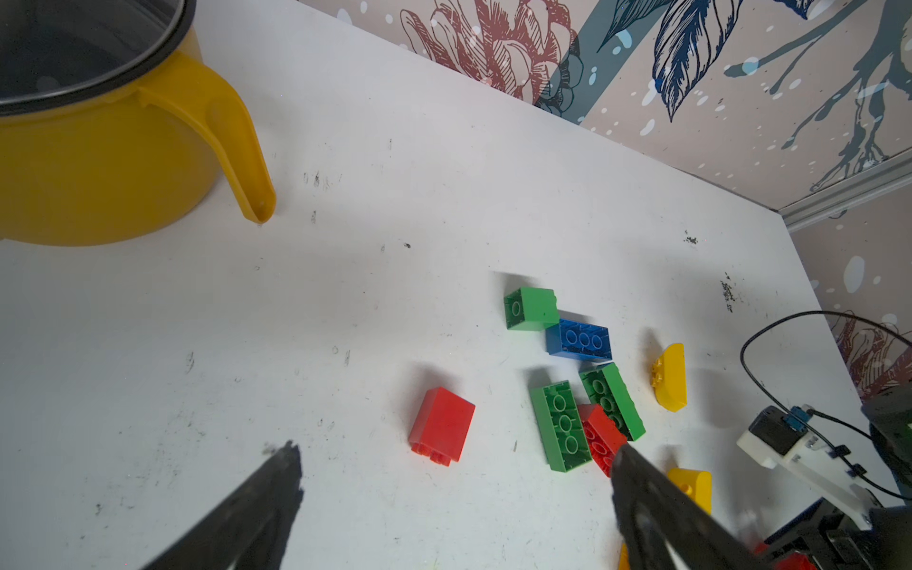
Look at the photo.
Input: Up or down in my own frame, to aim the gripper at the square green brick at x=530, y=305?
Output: down
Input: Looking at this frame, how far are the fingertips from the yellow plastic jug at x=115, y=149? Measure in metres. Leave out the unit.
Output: 0.208
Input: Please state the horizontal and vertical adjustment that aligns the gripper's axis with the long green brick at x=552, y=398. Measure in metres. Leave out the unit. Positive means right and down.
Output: 0.087, 0.128
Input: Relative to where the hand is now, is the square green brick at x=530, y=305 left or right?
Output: right
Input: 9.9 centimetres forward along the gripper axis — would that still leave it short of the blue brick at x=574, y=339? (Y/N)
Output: Y.
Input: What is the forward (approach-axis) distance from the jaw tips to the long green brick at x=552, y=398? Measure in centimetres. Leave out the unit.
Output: 14.5
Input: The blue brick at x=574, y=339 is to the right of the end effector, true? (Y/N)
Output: Y.
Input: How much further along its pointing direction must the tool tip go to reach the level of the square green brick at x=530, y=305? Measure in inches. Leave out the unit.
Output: 7.5
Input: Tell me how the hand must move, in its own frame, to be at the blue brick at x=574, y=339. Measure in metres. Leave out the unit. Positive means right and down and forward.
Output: 0.120, 0.105, 0.194
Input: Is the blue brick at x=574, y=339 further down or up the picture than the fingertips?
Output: Up.
